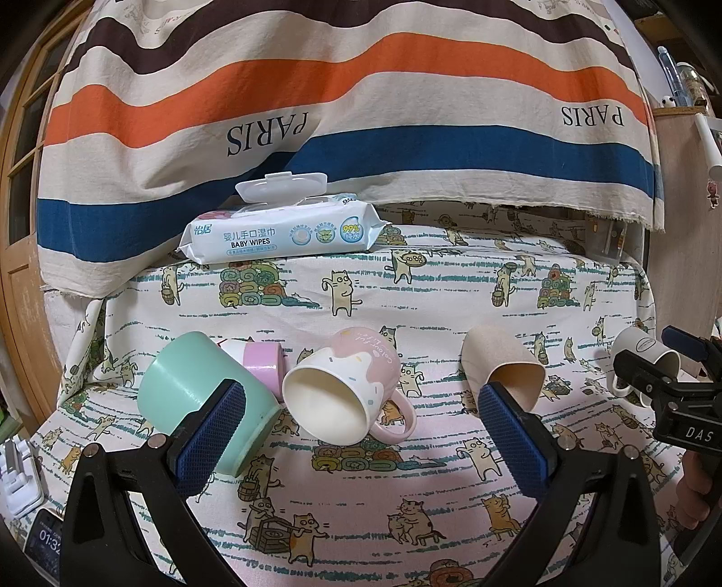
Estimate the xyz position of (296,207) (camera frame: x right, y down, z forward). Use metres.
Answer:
(-0.065, -0.098, 0.271)

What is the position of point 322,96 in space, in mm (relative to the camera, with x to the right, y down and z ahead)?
(-50, -277, 299)

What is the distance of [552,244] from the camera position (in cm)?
41.0

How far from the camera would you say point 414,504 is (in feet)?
0.53

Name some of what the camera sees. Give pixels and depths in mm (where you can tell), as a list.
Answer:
- white cup (640, 352)
- small pink-lidded cup (261, 361): 255 mm
- beige cup (500, 365): 225 mm
- phone (42, 541)
- handle (408, 418): 253 mm
- mint green cup (180, 393): 151 mm

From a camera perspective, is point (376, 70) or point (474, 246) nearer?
point (376, 70)

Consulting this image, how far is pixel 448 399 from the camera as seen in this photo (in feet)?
0.94

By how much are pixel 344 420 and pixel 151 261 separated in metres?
0.28

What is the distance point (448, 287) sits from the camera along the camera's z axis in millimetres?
306

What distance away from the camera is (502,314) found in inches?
12.73

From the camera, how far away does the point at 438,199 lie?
1.138ft

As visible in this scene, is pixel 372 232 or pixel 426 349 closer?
pixel 372 232

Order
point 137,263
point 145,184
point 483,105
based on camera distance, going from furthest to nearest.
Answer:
1. point 483,105
2. point 137,263
3. point 145,184

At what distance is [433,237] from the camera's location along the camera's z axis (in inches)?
14.97

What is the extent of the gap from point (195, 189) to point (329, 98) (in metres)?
0.21

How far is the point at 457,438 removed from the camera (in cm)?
22.6

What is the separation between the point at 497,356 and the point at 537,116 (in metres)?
0.34

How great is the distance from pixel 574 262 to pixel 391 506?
0.40 metres
